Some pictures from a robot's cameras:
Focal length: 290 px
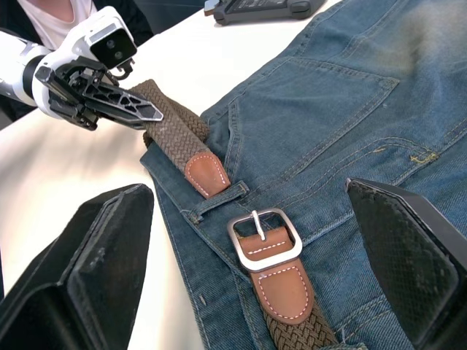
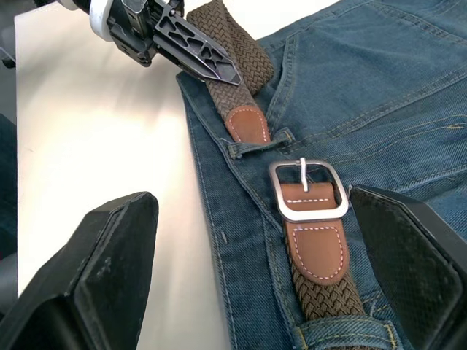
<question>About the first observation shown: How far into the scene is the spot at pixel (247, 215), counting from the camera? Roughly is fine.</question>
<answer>Around 0.20 m.</answer>
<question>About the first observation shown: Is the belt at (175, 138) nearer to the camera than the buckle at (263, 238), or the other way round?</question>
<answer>The buckle is closest.</answer>
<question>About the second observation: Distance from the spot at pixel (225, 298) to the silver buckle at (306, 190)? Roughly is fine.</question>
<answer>Roughly 0.07 m.</answer>
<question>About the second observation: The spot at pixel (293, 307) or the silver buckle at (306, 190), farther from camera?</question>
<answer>The farther one is the silver buckle at (306, 190).</answer>
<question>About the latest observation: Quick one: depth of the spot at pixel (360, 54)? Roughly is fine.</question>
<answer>Approximately 0.25 m.</answer>
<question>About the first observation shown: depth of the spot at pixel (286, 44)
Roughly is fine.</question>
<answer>0.42 m from the camera.</answer>
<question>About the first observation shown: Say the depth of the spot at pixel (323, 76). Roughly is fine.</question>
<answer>The spot at pixel (323, 76) sits about 0.33 m away.</answer>
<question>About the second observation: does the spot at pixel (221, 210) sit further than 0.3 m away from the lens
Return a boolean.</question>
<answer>False</answer>
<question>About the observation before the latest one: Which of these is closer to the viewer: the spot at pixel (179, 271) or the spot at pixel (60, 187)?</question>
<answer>The spot at pixel (179, 271).</answer>
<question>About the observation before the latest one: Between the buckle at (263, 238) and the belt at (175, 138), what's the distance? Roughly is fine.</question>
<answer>About 0.12 m apart.</answer>
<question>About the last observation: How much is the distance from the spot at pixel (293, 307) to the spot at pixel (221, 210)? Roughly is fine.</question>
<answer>0.07 m or so.</answer>
